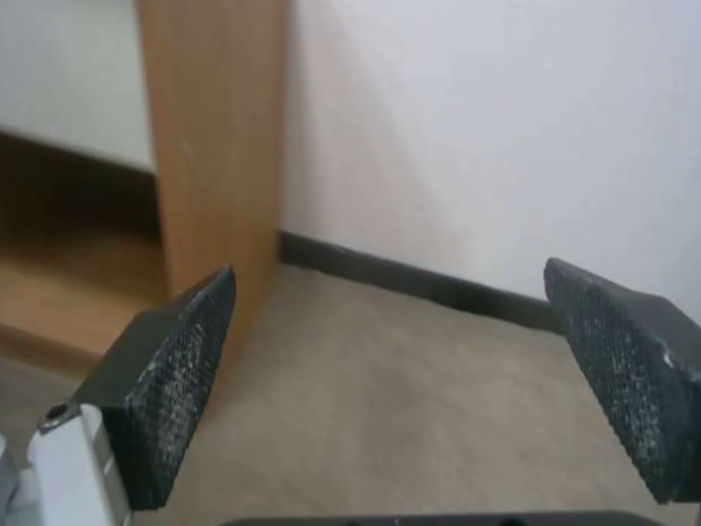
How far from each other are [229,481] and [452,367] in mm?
390

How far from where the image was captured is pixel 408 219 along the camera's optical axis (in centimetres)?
69.1

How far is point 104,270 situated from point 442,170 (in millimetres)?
567

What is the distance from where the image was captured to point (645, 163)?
0.580m

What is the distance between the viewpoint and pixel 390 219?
0.698 metres

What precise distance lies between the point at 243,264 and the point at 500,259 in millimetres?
459

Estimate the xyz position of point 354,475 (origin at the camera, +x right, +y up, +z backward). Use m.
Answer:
(0.005, -0.218, -0.507)

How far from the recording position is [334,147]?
65.8 cm

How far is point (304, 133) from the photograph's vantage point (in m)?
0.657

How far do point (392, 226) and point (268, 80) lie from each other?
0.961ft

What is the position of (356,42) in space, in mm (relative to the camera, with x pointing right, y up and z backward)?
(10, 260, -584)

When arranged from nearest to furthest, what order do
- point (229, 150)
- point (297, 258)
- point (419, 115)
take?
1. point (229, 150)
2. point (419, 115)
3. point (297, 258)

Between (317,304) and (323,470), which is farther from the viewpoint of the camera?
(317,304)

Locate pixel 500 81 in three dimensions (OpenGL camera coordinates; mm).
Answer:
(232, 209, -566)

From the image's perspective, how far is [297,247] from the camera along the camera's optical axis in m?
0.747

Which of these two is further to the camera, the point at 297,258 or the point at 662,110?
the point at 297,258

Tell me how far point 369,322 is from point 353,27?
379 millimetres

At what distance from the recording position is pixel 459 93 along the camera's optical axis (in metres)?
0.586

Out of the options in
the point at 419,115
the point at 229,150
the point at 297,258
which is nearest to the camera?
the point at 229,150

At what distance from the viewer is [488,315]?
0.744 meters

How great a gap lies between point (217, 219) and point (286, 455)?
255 mm

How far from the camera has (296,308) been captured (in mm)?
691

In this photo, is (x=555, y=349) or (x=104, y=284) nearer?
(x=104, y=284)
